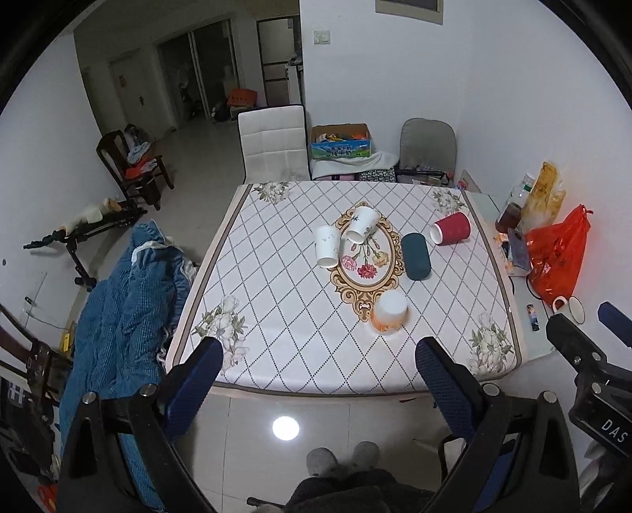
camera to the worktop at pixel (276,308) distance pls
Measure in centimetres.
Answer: 55.4
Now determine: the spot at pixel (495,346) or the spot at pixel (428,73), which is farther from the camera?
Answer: spot at pixel (428,73)
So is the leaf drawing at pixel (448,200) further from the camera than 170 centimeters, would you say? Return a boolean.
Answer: false
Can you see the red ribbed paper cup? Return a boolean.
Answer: true
